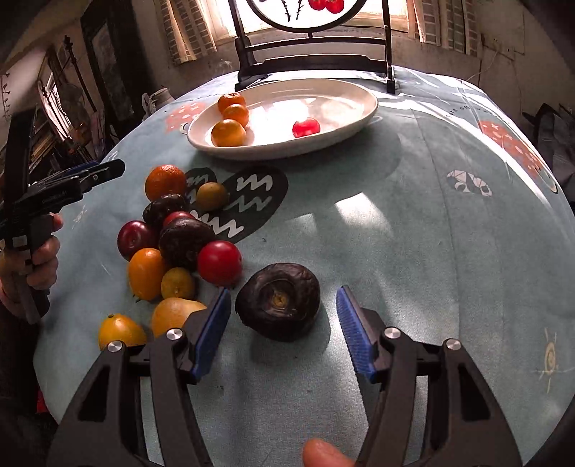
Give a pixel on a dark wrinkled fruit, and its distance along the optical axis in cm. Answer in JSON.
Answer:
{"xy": [279, 305], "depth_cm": 11.2}

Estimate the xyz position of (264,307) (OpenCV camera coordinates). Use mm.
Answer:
(-11, 39, 112)

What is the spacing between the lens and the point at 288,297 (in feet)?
0.369

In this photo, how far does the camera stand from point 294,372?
104 mm

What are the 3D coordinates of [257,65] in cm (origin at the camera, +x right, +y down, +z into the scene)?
(-6.7, -41.8, 42.7)

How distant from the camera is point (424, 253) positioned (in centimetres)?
12.7

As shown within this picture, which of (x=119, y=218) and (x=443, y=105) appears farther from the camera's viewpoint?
(x=443, y=105)

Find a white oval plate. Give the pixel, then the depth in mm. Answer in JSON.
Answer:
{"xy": [345, 108], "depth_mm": 269}

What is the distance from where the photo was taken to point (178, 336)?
0.228 feet

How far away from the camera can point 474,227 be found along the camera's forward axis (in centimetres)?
12.5

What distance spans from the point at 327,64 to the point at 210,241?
1.572 ft

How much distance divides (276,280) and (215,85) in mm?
669

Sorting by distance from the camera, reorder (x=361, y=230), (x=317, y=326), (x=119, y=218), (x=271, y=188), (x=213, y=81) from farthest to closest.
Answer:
1. (x=213, y=81)
2. (x=119, y=218)
3. (x=271, y=188)
4. (x=361, y=230)
5. (x=317, y=326)

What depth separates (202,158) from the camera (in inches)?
10.18

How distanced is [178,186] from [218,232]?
0.072m

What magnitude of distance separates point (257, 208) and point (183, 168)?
144 mm

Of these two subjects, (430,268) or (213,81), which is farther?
(213,81)

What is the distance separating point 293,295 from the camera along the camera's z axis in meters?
0.112

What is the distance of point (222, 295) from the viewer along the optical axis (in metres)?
0.106
